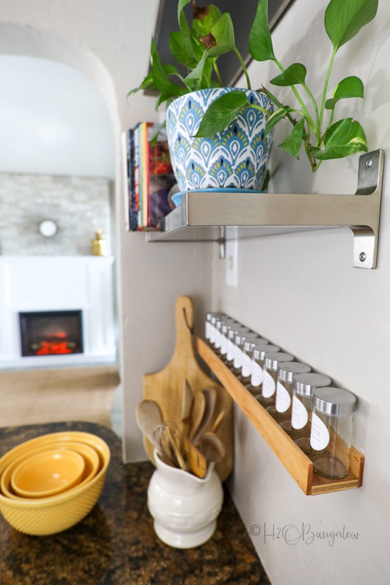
Side to side, the width of the black fireplace insert is about 20.5 inches.
Side to side, the width of the glass spice jar near x=332, y=431 is about 2.0 inches.
Side to side, the width of the white ceramic pitcher is about 5.8 inches.
